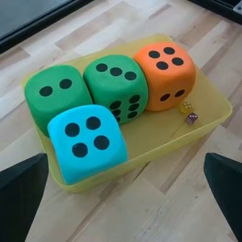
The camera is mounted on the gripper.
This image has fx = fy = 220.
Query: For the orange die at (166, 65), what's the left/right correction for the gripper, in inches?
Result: Right by 3 inches.
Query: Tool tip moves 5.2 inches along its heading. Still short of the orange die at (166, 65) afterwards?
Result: Yes.
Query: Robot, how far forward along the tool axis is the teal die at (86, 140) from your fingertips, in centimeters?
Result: ~12 centimeters.
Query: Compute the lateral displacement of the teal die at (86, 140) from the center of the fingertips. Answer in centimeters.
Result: Left by 3 centimeters.
